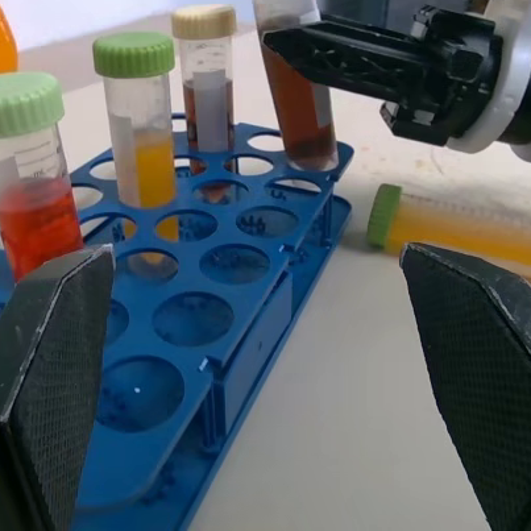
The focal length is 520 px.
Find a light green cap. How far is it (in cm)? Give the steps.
Pixel: (386, 202)
Edge pixels: (372, 245), (392, 184)
Size in the image = √((392 - 372)² + (245 - 184)²) = 64 px
Physical size ≈ 3.5 cm
Depth = focal length · physical size / size in the image = 520 · 3.5 / 64 = 28.4 cm
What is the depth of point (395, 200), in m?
0.273
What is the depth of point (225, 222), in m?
0.230
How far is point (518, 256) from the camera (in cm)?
25.1
